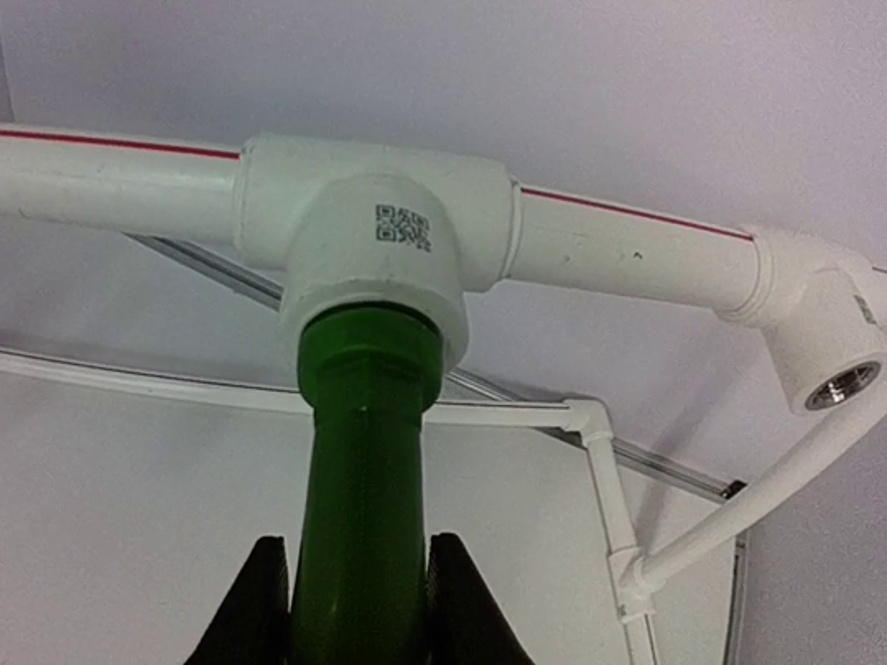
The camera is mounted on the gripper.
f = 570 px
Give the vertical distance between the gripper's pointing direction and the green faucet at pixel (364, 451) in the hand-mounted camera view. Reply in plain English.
Looks like 24 mm up.
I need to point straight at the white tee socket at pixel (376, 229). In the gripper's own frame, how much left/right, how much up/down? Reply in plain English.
You'd move 1 mm right and 45 mm up.
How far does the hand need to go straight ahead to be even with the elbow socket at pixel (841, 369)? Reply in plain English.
35 mm forward.
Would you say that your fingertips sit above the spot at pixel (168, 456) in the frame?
No.
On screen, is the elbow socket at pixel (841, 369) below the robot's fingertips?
No.
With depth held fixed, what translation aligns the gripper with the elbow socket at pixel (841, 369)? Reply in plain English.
Slide 138 mm right and 7 mm up.
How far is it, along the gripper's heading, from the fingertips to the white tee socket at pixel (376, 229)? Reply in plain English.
Looks like 43 mm.
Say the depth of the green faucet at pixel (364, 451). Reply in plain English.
I'd estimate 87 mm.
